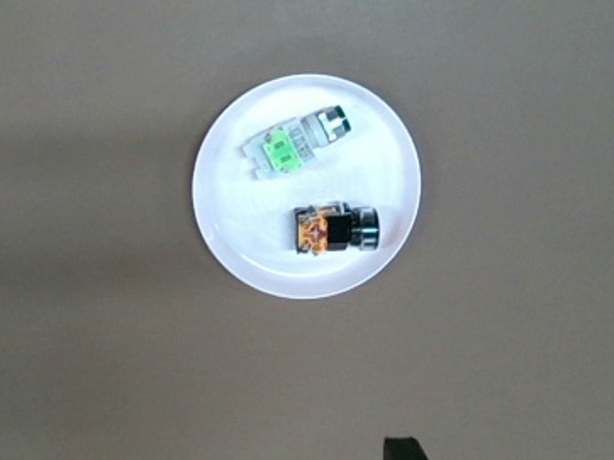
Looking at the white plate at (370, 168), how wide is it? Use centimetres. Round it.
I'd say 18 cm.
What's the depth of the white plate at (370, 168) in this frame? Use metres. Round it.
I'd estimate 0.54 m.
